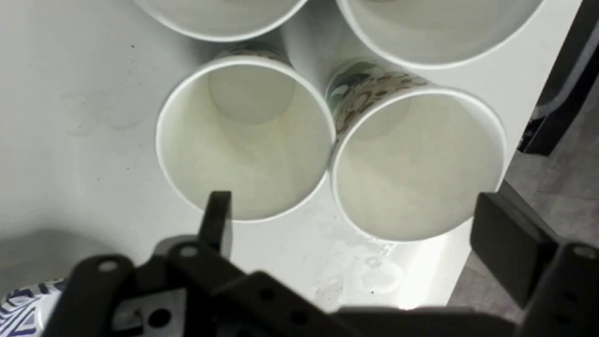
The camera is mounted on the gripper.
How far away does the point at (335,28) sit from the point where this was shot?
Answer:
12.2 inches
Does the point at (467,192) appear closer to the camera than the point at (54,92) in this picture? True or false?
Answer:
True
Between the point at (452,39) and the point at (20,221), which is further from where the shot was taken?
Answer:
The point at (20,221)
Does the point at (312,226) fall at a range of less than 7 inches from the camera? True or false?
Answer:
False
